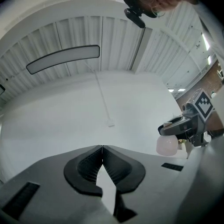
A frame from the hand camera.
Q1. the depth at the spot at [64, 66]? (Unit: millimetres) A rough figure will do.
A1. 982

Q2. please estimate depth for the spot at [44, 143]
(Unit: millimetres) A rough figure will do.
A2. 609

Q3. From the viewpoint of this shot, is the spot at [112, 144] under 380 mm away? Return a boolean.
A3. false

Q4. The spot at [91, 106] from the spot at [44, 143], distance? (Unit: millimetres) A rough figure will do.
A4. 923

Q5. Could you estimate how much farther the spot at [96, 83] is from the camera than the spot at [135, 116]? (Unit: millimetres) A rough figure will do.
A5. 163

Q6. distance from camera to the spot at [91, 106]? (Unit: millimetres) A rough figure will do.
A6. 986

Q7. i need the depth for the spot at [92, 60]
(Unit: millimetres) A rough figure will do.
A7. 1122

